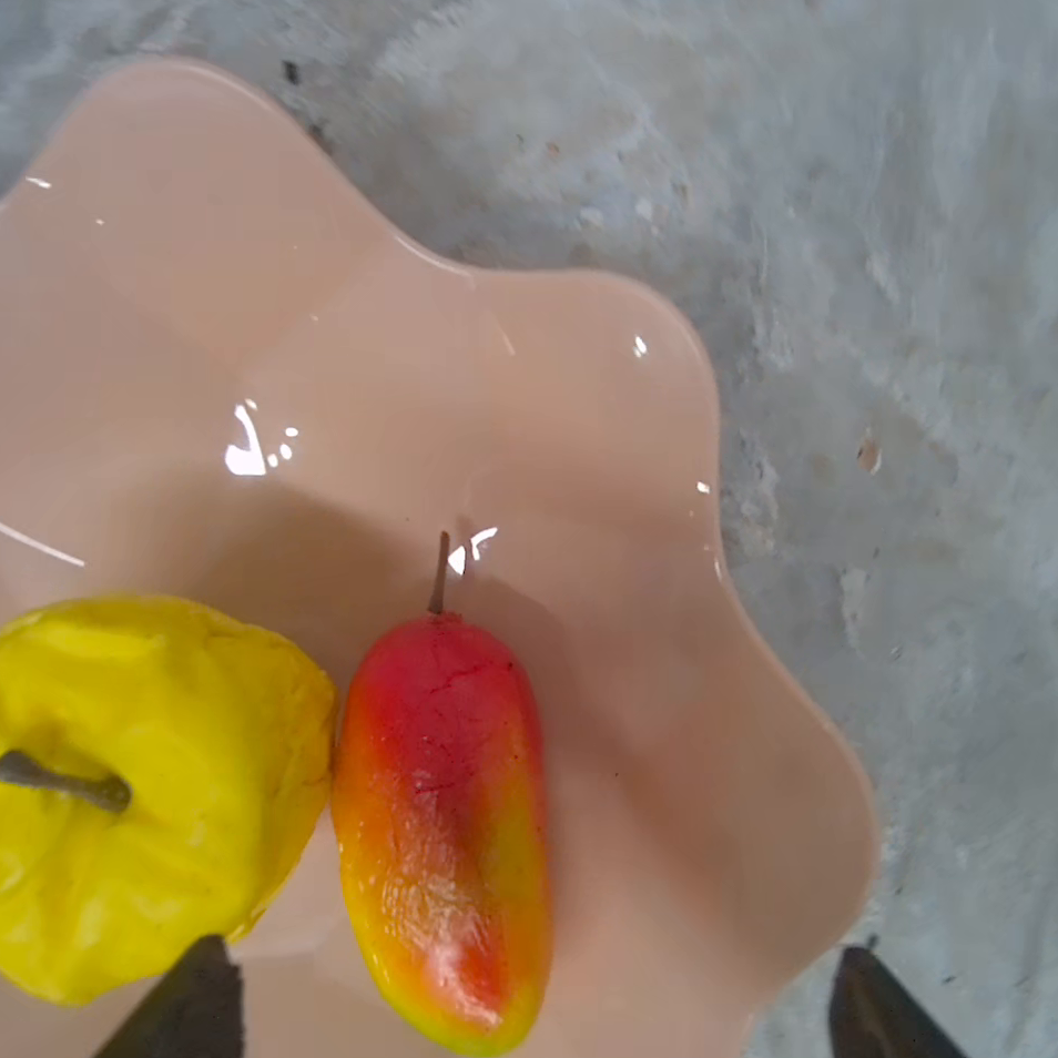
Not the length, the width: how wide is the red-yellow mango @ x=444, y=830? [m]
Best guess: 0.044 m.
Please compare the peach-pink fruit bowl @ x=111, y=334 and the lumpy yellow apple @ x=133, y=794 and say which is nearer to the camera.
The lumpy yellow apple is closer to the camera.
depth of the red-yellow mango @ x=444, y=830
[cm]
Estimated at 14.4 cm.
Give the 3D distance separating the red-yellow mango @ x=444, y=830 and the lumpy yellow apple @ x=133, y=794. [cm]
Around 5.4 cm, point to point.
